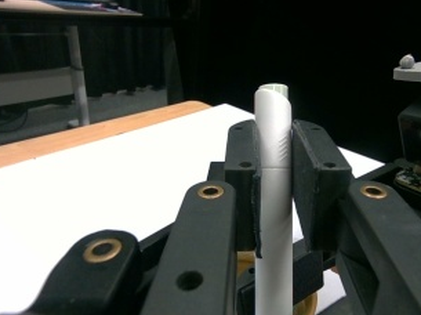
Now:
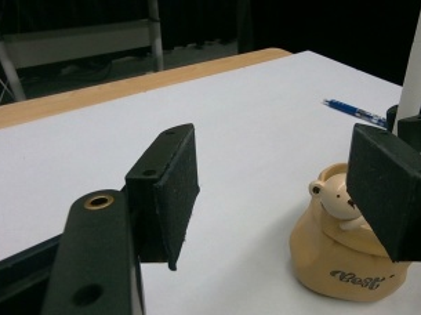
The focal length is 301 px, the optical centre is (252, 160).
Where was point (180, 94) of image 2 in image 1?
[79, 159]
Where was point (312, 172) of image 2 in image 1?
hidden
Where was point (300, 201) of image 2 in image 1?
hidden
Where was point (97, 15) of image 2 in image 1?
[10, 63]
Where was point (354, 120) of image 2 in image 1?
hidden
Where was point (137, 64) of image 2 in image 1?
[60, 112]
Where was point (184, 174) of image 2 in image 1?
on the gripper
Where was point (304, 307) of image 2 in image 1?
out of view
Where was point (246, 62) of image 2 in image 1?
[162, 118]
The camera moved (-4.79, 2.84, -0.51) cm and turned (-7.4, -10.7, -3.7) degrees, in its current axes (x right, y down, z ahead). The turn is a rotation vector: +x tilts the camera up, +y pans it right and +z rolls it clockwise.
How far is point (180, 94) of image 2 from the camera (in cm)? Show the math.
Match in image 1: (79, 159)
Lens distortion: small
Corrected for the turn = (79, 159) rotated by (7.4, 10.7, 3.7) degrees = (147, 113)
Disparity in x = 147 − 180 = -33 px
Pixels from centre = 147 − 252 = -105 px
Depth = (focal length × move right − pixels from centre × move ahead) / disparity = (301 × (-4.79) − (-105) × (-0.51)) / (-33) = (-1441.79 − 53.55) / (-33) = -1495.34 / (-33) = 45.3 cm
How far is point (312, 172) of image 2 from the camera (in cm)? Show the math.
Match in image 1: hidden, so can't triangulate
Depth ≈ 33.3 cm
